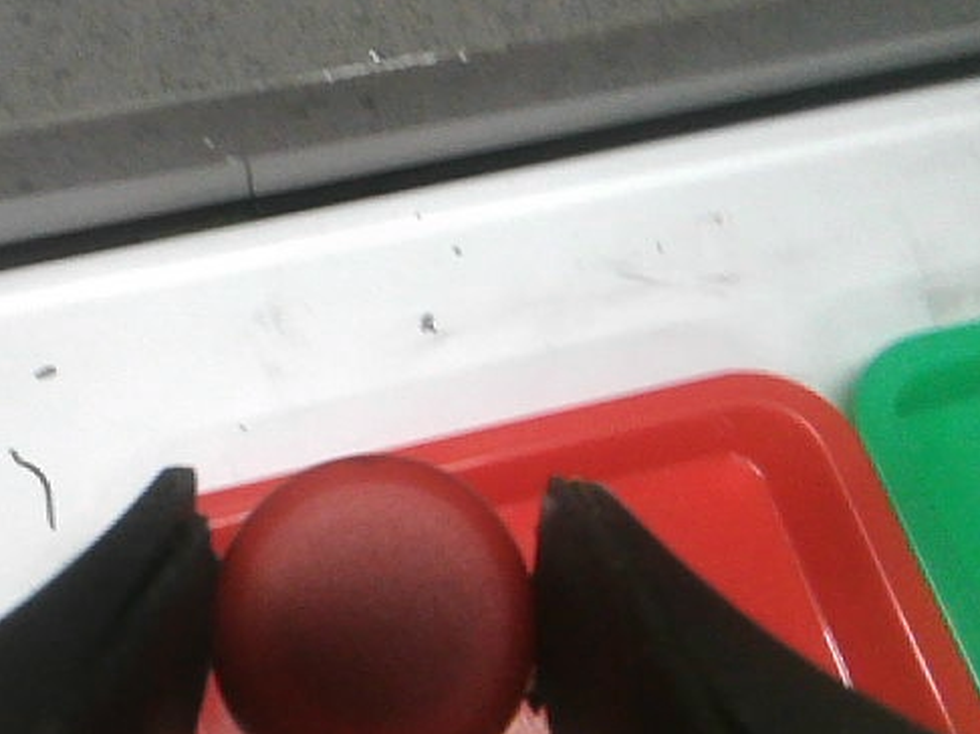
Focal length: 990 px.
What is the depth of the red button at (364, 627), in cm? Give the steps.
Real span ≈ 3.6 cm
Endpoints: (216, 627), (531, 627)
Span in the image = 531 - 216 = 315 px
Distance from the camera = focal length * real span / span in the image = 990 * 3.6 / 315 = 11.3 cm
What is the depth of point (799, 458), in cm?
34.5
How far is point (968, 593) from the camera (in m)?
0.32
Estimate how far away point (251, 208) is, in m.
0.41
